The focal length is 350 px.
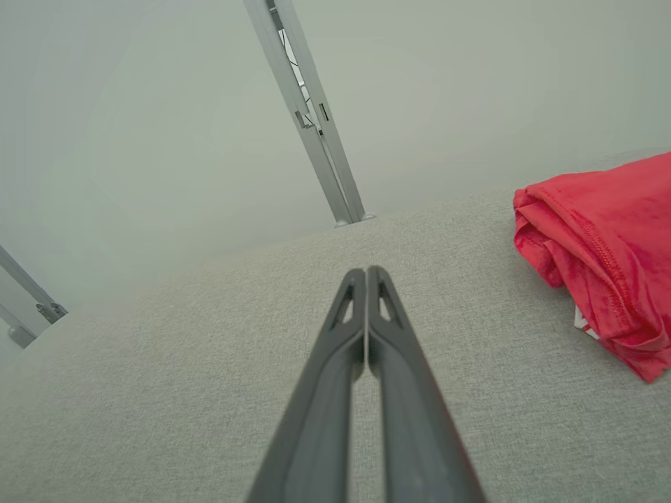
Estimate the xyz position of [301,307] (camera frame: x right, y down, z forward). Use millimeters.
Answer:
(-35, 59, 365)

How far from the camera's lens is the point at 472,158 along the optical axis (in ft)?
2.334

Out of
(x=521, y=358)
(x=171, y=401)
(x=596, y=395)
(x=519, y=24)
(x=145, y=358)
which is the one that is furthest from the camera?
(x=519, y=24)

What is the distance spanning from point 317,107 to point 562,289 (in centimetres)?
58.3

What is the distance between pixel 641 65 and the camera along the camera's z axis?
577mm

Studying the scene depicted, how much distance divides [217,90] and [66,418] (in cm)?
60.9

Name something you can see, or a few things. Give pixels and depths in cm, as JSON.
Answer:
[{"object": "garment", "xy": [668, 224], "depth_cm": 21.2}]

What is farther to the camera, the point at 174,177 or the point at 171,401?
the point at 174,177

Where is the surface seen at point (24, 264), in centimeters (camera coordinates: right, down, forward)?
(-93.0, 3.9, 105.1)

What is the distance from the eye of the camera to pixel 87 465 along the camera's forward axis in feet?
0.987

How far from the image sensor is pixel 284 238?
881 mm

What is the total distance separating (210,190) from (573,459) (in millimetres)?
826

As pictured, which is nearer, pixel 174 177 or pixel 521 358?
pixel 521 358

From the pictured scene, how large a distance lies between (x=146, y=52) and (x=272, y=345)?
0.674 m

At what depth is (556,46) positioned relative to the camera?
1.914 ft

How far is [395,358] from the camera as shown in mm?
74

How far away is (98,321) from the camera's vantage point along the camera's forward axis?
1.766 ft

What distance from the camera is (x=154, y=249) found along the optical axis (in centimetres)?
95.8
